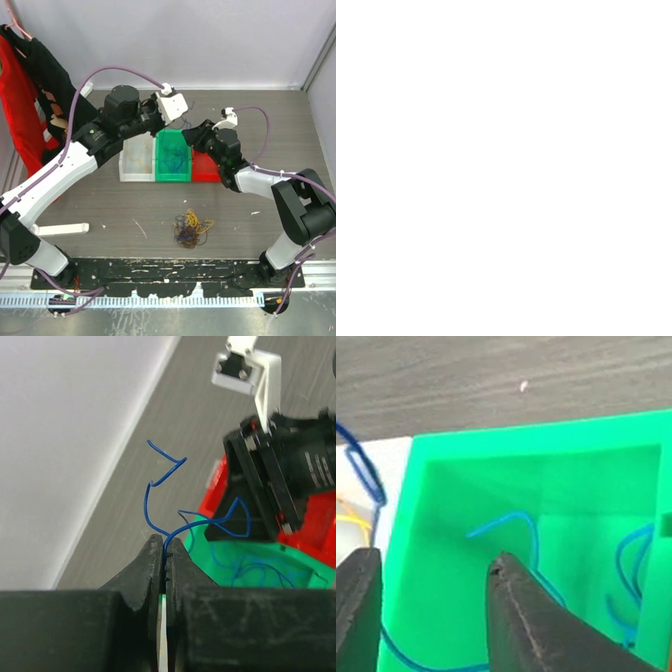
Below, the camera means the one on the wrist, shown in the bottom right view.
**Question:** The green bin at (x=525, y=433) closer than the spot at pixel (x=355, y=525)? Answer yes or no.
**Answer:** yes

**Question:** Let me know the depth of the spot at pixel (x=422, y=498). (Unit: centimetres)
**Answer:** 26.5cm

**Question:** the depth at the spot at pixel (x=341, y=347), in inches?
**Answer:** 19.1in

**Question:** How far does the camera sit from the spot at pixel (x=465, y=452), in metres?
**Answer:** 0.253m

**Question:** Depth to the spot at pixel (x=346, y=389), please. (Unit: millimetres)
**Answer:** 465mm

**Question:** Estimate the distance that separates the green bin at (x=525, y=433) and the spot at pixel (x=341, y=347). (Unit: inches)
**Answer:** 11.5in

